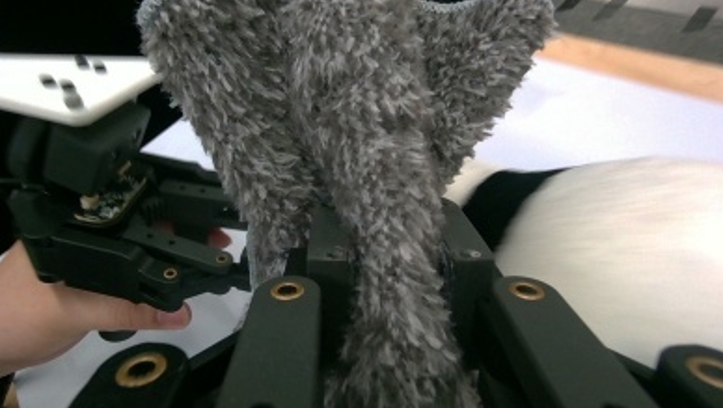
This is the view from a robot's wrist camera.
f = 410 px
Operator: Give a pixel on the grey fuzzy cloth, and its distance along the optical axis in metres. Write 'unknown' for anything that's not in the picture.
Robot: 347,120, 0.083 meters
